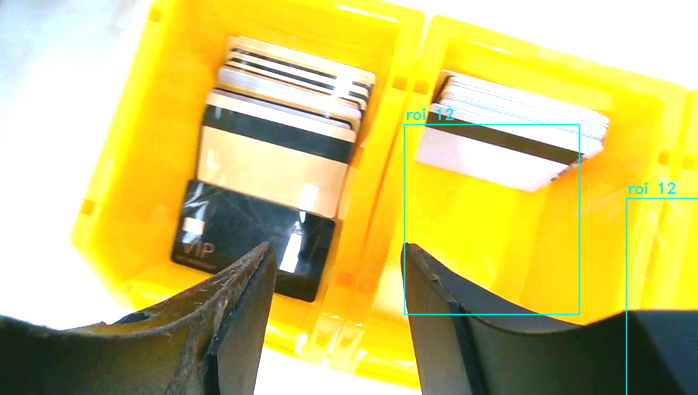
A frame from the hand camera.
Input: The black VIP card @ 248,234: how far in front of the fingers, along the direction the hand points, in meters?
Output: 0.042
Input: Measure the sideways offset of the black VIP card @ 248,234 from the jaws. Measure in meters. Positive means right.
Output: -0.057
